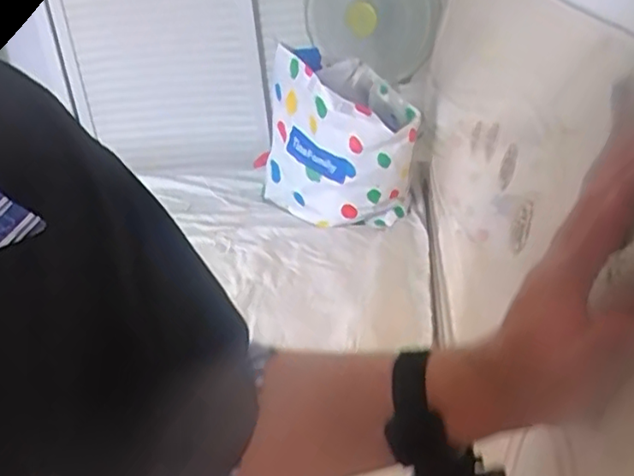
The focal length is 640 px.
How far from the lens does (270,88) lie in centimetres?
242.4

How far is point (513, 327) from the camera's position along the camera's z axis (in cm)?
36.1

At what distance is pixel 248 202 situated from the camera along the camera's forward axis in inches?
61.98

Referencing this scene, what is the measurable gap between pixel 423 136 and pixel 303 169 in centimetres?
47.8

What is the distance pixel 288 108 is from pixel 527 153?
62.3 cm

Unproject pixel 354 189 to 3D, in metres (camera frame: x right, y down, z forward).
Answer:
(0.077, -0.099, 1.314)

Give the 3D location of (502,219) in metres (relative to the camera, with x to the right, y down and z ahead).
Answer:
(0.299, -0.030, 1.032)

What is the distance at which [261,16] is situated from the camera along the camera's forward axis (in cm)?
236.3

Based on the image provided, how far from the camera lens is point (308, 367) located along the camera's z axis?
422 millimetres

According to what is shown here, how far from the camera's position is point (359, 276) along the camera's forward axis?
3.739 feet

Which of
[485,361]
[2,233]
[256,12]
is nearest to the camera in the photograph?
[2,233]

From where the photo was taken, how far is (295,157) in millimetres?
1354

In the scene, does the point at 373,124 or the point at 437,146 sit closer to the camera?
the point at 373,124

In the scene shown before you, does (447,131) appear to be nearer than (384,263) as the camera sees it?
No

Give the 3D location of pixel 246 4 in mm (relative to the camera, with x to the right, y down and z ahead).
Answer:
(-263, -875, 2408)

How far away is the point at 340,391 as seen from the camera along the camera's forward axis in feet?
1.331

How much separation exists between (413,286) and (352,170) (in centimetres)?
27.5

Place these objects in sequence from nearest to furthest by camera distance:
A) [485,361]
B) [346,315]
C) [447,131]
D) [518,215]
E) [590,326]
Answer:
[590,326] → [485,361] → [518,215] → [346,315] → [447,131]

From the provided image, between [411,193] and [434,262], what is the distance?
10.59 inches

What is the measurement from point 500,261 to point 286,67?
2.157 feet

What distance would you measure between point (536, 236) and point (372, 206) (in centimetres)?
51.6

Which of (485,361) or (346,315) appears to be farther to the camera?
(346,315)

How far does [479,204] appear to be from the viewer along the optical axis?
110.6cm
